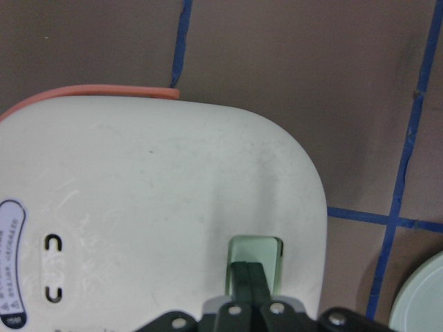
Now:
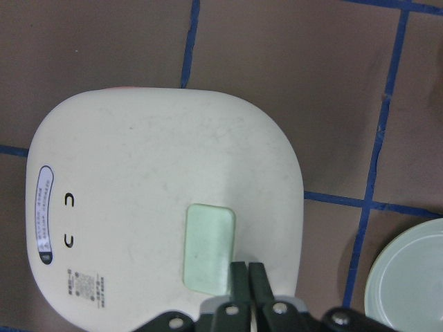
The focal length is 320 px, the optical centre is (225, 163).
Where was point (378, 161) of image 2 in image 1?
[407, 170]
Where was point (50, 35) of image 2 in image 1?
[16, 19]
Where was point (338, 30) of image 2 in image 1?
[363, 12]
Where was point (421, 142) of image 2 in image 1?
out of view
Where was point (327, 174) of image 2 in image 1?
[346, 186]
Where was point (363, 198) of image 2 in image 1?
[388, 213]
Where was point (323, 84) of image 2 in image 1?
[343, 79]
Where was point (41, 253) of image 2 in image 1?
moved
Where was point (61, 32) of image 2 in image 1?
[29, 15]
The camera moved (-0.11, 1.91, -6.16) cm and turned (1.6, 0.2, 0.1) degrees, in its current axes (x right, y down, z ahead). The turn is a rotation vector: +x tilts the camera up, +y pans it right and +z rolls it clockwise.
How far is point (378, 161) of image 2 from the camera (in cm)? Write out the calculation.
In image 1: (407, 170)
Lens distortion: small
With the camera's turn undone = (407, 170) rotated by (-1.6, -0.2, -0.1) degrees = (406, 179)
Disparity in x = 406 − 378 = 28 px
Pixels from centre = 406 − 225 = 181 px
Depth = (focal length × move right − pixels from centre × move ahead) / disparity = (320 × (-0.11) − 181 × (-6.16)) / 28 = (-35.2 − (-1114.96)) / 28 = 1079.76 / 28 = 38.6 cm
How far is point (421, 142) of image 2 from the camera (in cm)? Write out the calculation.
In image 1: out of view, so can't triangulate
Estimated depth ≈ 38.8 cm
